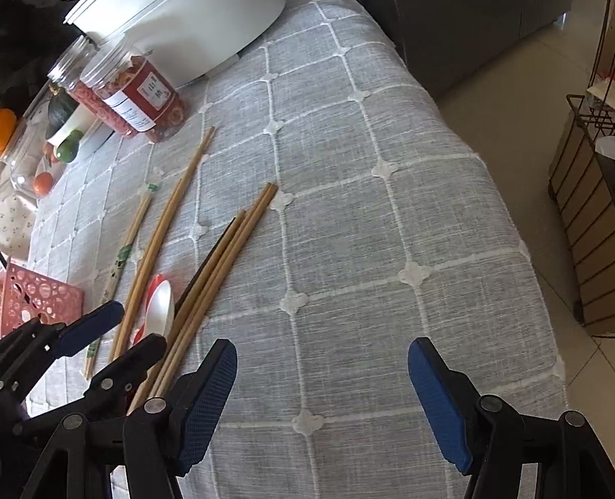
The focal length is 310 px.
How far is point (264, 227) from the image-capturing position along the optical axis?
0.674 feet

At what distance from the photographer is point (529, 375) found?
0.12m

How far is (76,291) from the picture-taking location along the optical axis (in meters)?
0.26

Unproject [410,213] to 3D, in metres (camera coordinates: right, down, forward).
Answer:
(0.059, -0.021, 0.170)

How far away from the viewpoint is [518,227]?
16.54 inches

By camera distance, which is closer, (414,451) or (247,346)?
(414,451)

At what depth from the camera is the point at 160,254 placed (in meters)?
0.23

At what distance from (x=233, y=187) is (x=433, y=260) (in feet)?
0.50

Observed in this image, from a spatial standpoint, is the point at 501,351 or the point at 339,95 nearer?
the point at 501,351

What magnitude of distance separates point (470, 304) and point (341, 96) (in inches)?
6.91

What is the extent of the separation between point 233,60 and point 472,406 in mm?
360

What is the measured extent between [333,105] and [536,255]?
40.5 cm

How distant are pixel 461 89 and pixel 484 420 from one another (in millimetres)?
657

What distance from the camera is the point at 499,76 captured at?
1.669 feet

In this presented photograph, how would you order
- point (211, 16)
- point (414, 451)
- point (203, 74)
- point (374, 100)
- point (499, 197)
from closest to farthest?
1. point (414, 451)
2. point (499, 197)
3. point (374, 100)
4. point (211, 16)
5. point (203, 74)

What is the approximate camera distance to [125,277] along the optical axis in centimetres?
24.5

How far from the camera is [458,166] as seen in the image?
171 mm

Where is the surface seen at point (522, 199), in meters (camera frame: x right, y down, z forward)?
(0.362, -0.089, 0.429)

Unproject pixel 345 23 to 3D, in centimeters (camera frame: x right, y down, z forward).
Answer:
(3.5, -23.1, 25.3)

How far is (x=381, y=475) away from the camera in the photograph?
0.13 metres

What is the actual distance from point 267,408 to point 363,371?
6.1 centimetres

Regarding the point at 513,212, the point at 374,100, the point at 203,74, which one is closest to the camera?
the point at 374,100

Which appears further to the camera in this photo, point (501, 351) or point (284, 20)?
point (284, 20)
